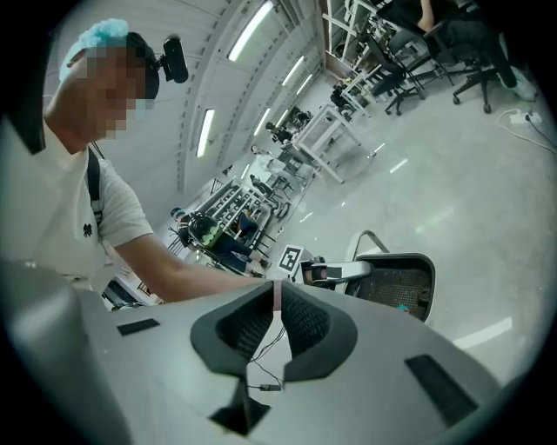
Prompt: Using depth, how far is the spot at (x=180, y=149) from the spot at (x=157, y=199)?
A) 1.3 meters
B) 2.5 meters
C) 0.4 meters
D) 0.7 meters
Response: A

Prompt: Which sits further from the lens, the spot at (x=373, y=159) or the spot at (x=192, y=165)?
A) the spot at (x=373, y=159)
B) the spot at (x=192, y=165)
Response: B

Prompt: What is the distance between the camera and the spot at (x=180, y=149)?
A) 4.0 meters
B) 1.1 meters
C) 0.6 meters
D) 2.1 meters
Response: D

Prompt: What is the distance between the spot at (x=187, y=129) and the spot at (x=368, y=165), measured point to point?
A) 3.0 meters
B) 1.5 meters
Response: A

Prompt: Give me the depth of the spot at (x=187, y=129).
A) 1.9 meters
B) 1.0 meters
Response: A

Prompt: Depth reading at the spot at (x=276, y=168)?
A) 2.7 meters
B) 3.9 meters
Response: A

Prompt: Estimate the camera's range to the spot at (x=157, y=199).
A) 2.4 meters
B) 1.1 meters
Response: A

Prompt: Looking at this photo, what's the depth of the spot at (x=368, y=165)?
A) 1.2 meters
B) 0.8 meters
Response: A

